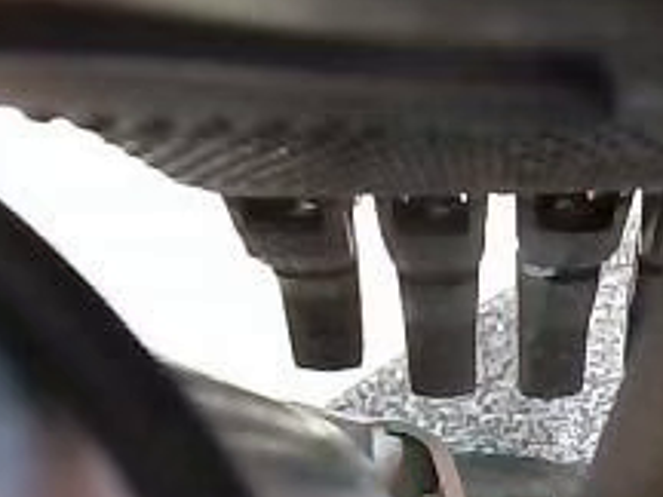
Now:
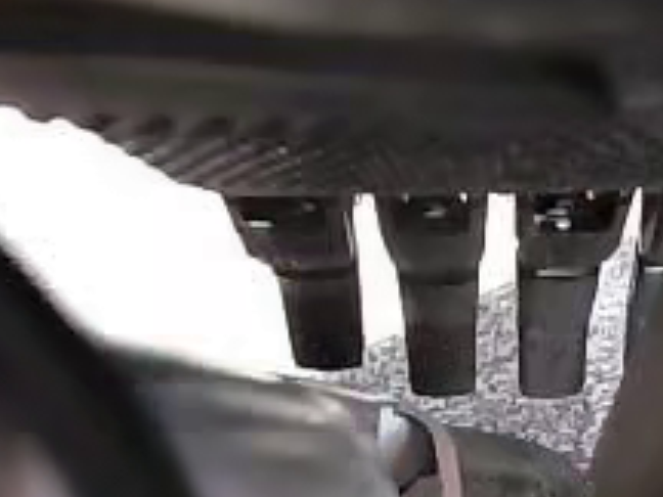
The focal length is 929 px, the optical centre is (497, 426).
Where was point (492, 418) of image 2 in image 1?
[492, 437]
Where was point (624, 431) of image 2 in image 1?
on the gripper
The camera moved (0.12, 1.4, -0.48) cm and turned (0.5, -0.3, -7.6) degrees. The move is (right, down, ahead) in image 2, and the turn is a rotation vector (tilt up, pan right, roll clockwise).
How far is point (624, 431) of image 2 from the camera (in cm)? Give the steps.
Match in image 1: it moves with the camera, so can't triangulate
Depth ~ 8.0 cm
